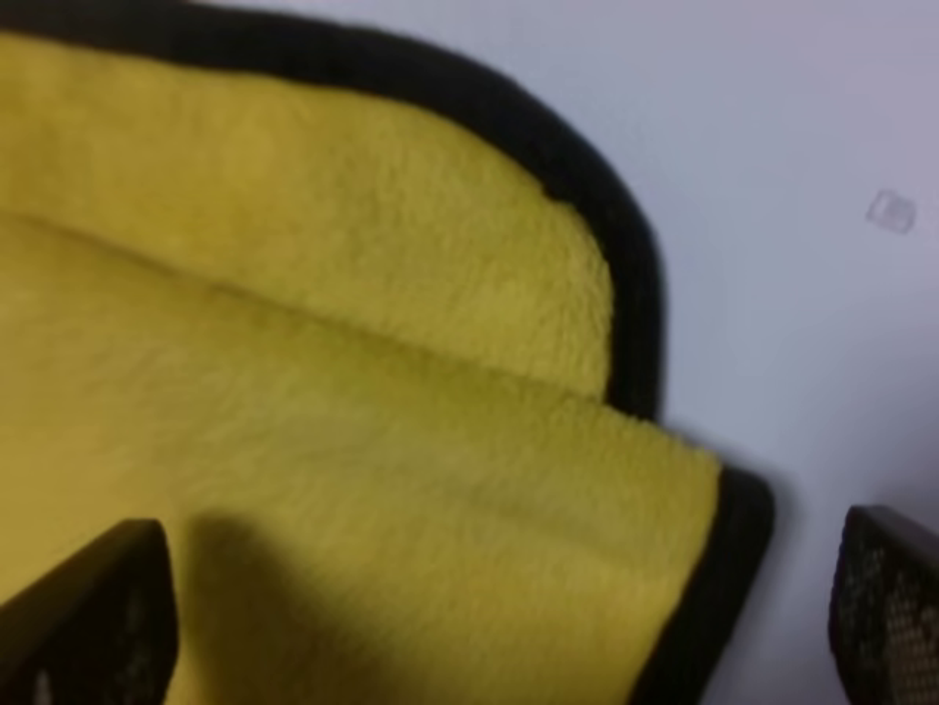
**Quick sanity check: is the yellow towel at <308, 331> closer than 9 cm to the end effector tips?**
yes

